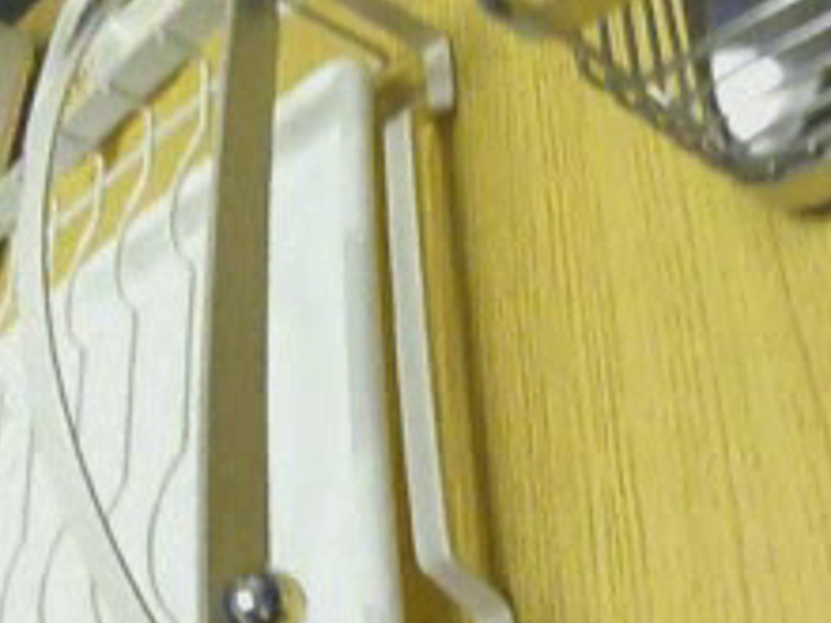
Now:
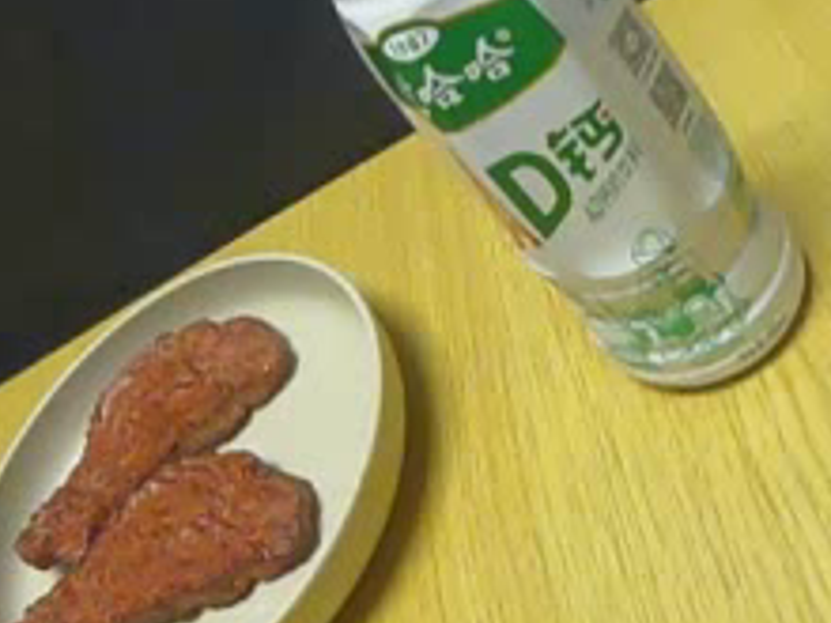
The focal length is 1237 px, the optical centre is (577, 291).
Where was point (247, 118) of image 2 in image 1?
out of view
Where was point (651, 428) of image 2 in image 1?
out of view
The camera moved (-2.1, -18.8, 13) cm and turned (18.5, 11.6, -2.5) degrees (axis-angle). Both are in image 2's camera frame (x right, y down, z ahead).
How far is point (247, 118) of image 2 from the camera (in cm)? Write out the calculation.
Same point in image 1: out of view, so can't triangulate
Estimated depth ~ 52.3 cm
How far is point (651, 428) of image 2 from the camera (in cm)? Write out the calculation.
Same point in image 1: out of view, so can't triangulate
Estimated depth ~ 33.0 cm
